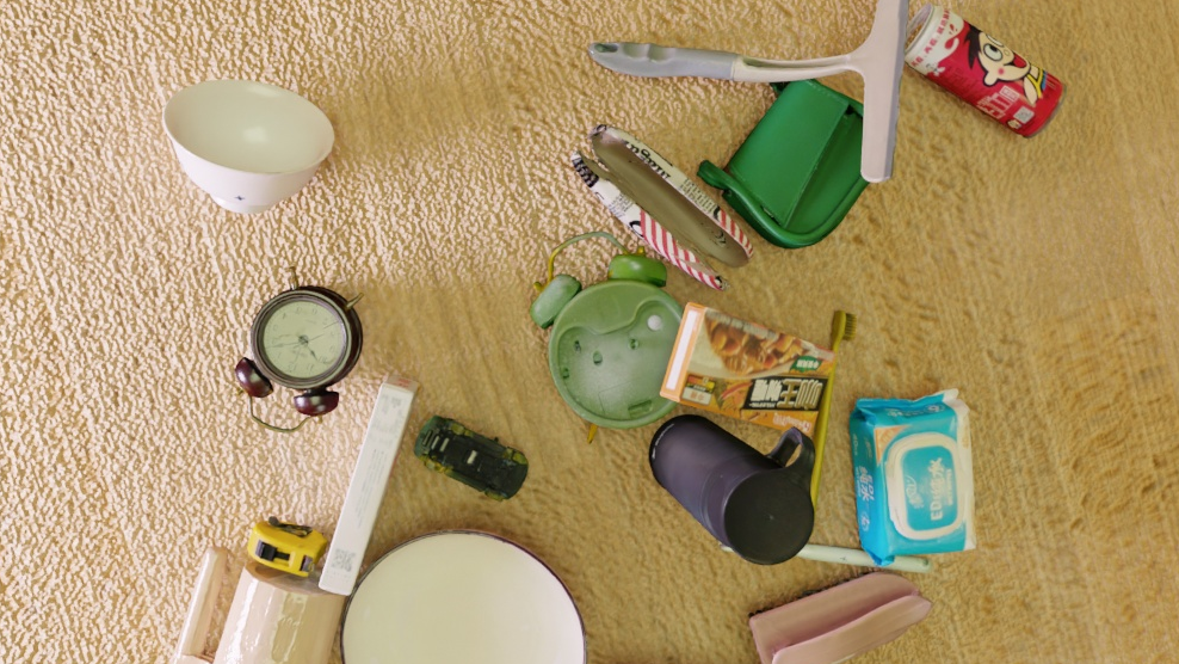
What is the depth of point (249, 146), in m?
0.777
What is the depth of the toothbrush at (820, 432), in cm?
91.5
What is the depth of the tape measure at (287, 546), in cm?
83.8
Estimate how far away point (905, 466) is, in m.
0.871
